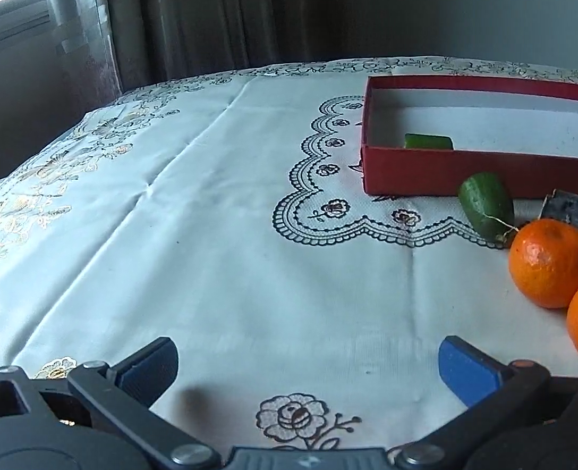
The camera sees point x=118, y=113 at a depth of 553 mm.
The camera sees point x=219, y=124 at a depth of 417 mm.
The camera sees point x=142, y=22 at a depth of 688 mm.
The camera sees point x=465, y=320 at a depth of 163 mm.
